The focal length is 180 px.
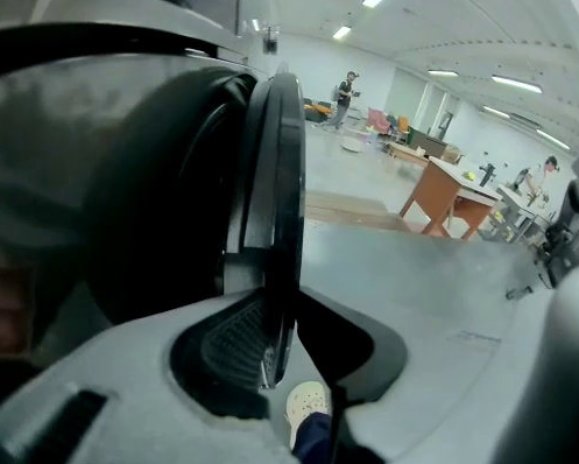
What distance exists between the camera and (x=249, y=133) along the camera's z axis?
0.10 meters

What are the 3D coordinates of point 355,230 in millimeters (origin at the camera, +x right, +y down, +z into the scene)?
(422, -5, 1091)

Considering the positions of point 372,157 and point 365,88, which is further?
point 365,88

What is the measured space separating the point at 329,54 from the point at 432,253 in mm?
6288

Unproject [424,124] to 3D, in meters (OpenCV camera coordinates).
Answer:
(5.339, -3.930, 5.066)

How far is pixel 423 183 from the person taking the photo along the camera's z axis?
123.1 cm

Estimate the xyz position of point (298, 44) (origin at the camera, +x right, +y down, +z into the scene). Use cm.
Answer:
(38.8, -565.9, 356.2)

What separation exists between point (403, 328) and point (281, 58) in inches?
261.58

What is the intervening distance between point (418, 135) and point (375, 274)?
458.0 centimetres

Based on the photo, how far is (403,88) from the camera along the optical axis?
4348 millimetres

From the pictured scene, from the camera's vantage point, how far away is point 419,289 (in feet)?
2.77

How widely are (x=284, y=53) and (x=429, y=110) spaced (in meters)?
5.67

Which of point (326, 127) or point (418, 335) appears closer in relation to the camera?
point (418, 335)

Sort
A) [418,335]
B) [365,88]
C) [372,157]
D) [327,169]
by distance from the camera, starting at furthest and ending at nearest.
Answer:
1. [365,88]
2. [372,157]
3. [327,169]
4. [418,335]

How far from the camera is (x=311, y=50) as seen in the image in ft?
12.15

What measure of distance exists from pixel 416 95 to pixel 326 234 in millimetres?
7448

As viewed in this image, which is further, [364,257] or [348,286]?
[364,257]

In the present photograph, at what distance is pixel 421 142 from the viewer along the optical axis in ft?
11.32

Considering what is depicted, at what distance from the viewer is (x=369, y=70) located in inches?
159.70

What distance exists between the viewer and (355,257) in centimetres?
94.4

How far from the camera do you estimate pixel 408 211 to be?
64.79 inches

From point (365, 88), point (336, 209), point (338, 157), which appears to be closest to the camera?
point (336, 209)

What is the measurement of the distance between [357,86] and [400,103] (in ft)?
5.87
